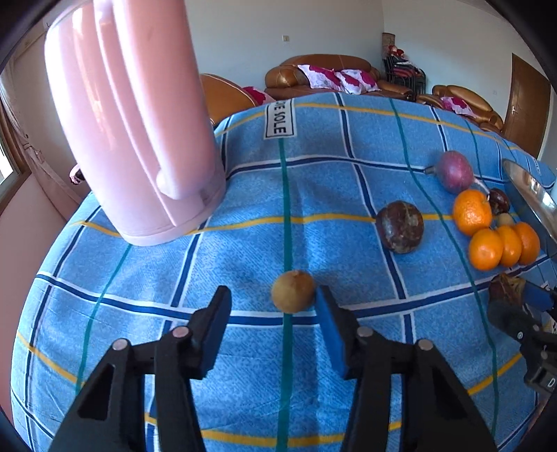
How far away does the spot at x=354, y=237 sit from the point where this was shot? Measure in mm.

About 154 mm from the camera.

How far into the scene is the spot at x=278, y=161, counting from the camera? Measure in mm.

Around 217 mm.

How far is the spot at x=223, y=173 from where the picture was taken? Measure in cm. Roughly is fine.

22 cm from the camera.

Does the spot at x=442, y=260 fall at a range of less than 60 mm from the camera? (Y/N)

N

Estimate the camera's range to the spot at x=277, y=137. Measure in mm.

216 mm.

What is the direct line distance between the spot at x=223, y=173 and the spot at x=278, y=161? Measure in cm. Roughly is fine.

They're about 6 cm apart.

